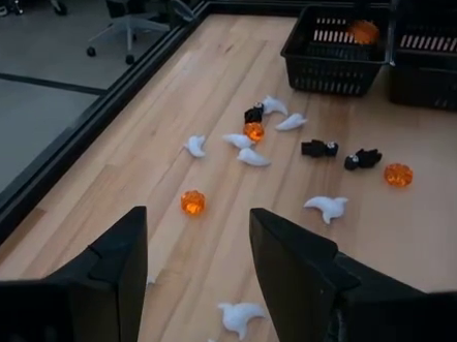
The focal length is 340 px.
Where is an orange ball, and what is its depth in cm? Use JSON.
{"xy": [398, 174], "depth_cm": 30.1}
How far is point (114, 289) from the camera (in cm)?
5.9
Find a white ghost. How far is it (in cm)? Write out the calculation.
Location: (241, 312)
Opposite edges: (225, 327), (249, 303)
Size in the image = √((249 − 225)² + (327 − 303)²) = 34 px
True size ≈ 2.4 cm
Depth = focal length × true size ÷ size in the image = 340 × 2.4 ÷ 34 = 24.0 cm
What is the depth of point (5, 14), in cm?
351.7
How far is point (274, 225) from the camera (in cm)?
9.3
